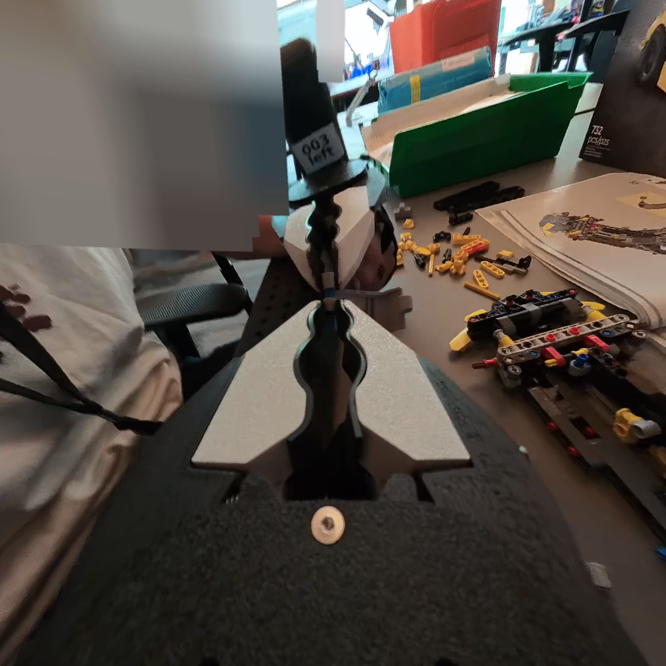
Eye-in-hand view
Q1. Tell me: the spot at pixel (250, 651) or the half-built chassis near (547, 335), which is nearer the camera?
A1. The spot at pixel (250, 651).

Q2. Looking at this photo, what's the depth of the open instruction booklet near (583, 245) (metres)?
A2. About 0.284 m.

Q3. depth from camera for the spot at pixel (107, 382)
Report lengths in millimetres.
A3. About 261 mm.

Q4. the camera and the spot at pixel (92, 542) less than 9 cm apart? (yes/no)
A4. Yes.

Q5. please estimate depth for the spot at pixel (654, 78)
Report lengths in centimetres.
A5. About 32.7 cm.

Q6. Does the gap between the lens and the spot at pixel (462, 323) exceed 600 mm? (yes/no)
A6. No.

